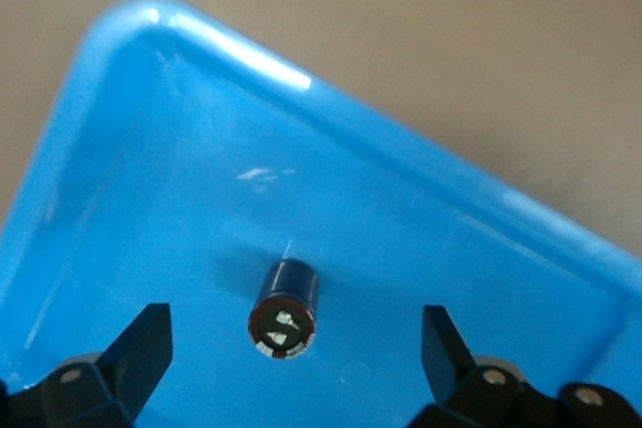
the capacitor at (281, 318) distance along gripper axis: 2.5 centimeters.
